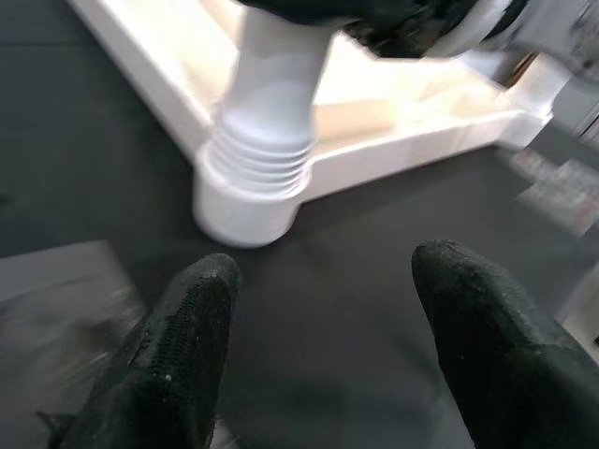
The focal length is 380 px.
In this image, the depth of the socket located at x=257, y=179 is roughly 7.2 in.
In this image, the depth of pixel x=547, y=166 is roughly 17.0 in.
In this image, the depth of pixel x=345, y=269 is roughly 8.9 in.
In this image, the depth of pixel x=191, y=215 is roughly 8.6 in.
